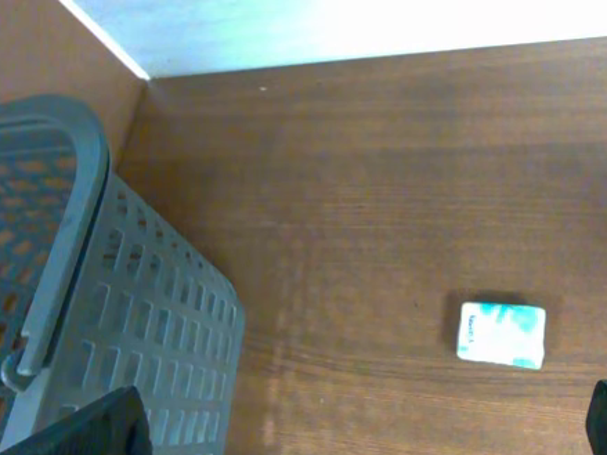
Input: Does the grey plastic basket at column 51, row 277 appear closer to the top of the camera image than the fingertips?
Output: Yes
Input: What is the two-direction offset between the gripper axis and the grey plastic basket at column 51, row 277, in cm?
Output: Left 16.5 cm; down 4.2 cm
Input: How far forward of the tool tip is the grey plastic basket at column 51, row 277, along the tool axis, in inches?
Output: 5.1 in
